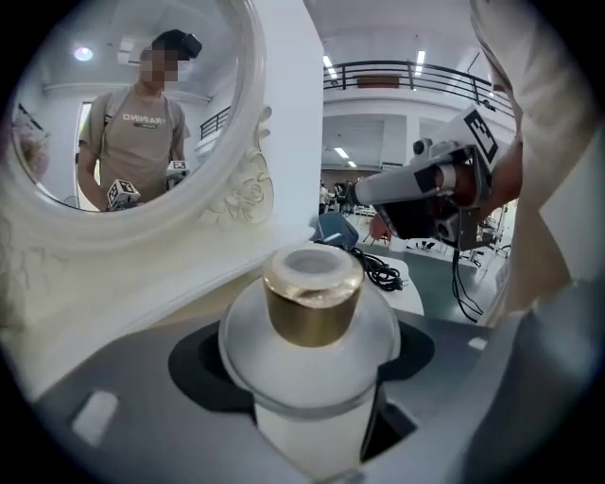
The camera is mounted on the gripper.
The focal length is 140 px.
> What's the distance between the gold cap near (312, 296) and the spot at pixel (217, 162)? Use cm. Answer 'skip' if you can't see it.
About 29.0 cm
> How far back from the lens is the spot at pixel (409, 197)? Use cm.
About 10.5 cm
